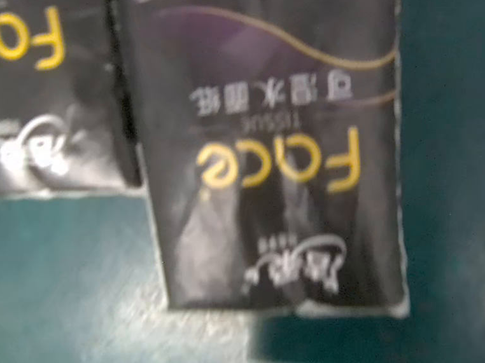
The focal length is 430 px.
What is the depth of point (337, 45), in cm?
6.6
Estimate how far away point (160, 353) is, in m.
0.115
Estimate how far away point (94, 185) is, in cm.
8.3
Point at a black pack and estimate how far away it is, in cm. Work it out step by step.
Position in the image: (257, 8)
Edges: (137, 129), (398, 108)
Size in pixels = sqrt((398 - 137)**2 + (129 - 108)**2) = 262 px
Physical size ~ 4.5 cm
Depth = focal length * physical size / size in pixels = 430 * 4.5 / 262 = 7.4 cm
